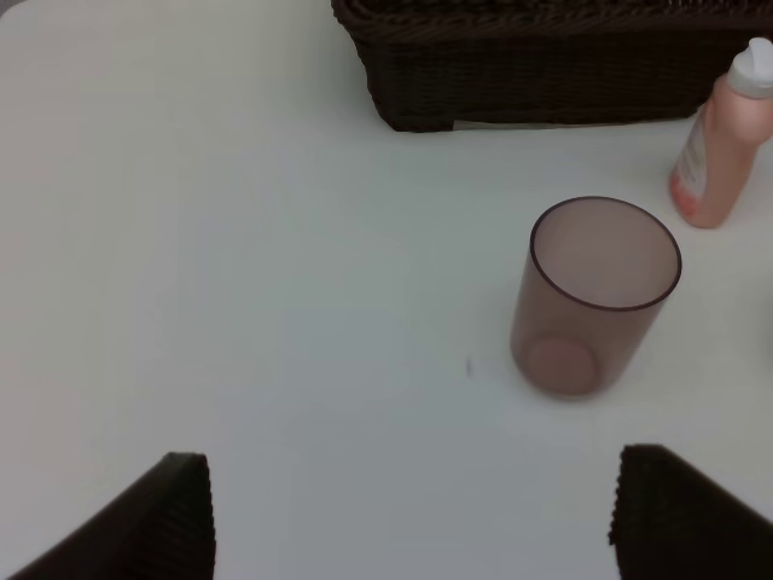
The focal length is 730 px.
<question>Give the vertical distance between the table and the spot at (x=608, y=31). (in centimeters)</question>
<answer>Its height is 9.2 cm.</answer>
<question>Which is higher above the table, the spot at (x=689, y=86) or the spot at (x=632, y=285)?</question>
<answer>It's the spot at (x=632, y=285).</answer>
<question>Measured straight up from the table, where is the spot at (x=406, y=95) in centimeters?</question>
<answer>Its height is 3.8 cm.</answer>
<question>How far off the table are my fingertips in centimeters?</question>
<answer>I'd estimate 24.3 cm.</answer>
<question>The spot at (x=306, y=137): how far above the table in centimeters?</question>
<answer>It's 0.0 cm up.</answer>
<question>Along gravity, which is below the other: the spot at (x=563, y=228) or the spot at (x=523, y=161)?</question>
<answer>It's the spot at (x=523, y=161).</answer>
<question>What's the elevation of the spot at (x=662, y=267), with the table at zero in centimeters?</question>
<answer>Its height is 9.2 cm.</answer>
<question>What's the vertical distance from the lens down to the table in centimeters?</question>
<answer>The camera is at 36.1 cm.</answer>
